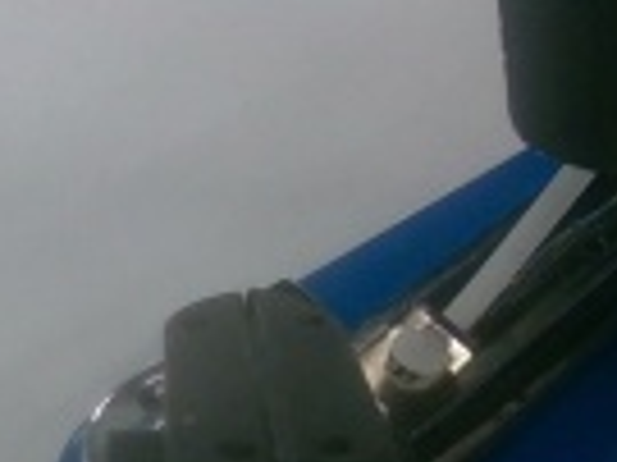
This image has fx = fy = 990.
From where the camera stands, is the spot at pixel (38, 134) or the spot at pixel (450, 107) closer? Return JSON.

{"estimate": "spot at pixel (38, 134)"}

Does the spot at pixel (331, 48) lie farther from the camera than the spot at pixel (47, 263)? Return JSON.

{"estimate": true}

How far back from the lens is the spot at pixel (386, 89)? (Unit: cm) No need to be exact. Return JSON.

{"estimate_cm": 21}

